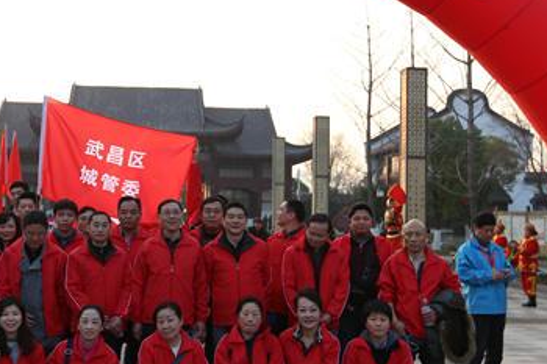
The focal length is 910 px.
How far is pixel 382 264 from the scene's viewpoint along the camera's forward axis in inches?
238

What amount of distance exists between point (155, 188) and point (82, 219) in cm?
187

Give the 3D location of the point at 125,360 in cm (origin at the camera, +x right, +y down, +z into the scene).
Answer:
(-108, 130, 660)

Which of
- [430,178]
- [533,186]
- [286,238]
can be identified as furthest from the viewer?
[533,186]

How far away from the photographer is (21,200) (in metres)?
7.05

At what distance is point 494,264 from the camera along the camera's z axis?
752 centimetres

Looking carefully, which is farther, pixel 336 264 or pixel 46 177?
pixel 46 177

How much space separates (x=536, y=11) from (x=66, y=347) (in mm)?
4529

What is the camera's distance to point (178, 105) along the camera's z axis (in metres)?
44.5

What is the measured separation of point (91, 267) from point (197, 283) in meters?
0.68

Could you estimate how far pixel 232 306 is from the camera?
5900mm

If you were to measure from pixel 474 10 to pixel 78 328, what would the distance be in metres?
4.17

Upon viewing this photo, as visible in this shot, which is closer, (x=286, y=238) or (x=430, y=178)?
(x=286, y=238)

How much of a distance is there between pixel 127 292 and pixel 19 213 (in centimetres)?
162

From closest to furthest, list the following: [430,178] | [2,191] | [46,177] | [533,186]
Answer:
[46,177] → [2,191] → [430,178] → [533,186]

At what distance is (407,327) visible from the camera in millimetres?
5916

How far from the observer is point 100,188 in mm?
8871

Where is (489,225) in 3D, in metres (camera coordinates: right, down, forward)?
(1.67, 0.34, 7.37)

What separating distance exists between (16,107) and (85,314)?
1505 inches

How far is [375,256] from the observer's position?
6.04 metres

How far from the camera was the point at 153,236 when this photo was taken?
5797 millimetres

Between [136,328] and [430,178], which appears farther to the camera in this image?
[430,178]

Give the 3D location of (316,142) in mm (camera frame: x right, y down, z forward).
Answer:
(898, -843, 19769)
